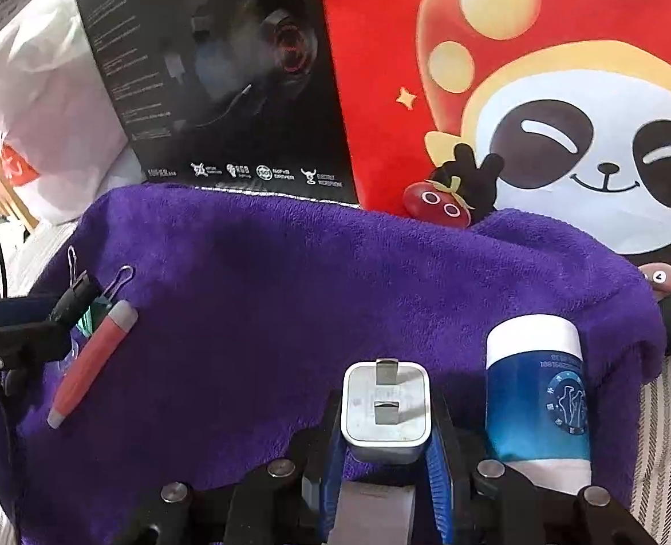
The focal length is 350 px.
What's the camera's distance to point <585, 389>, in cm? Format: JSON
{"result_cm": 8.6}
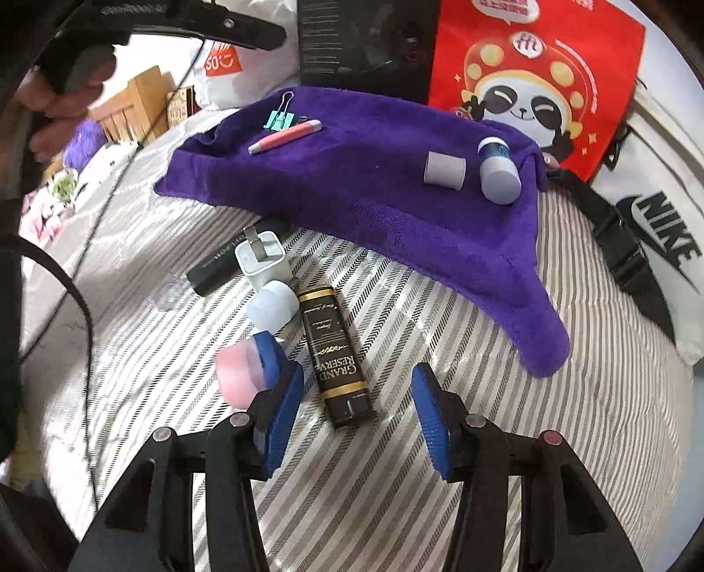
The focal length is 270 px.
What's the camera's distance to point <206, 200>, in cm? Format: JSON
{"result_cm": 20.6}
